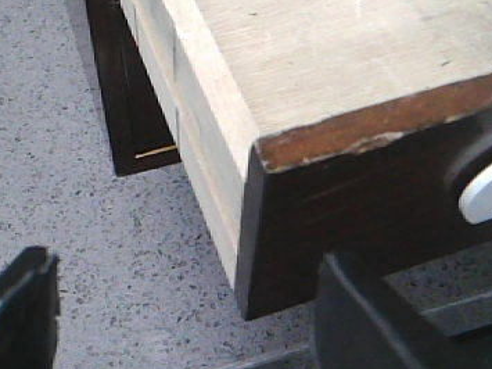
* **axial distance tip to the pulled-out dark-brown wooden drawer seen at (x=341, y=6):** 17.8 centimetres.
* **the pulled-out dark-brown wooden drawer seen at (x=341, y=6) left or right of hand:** Right.
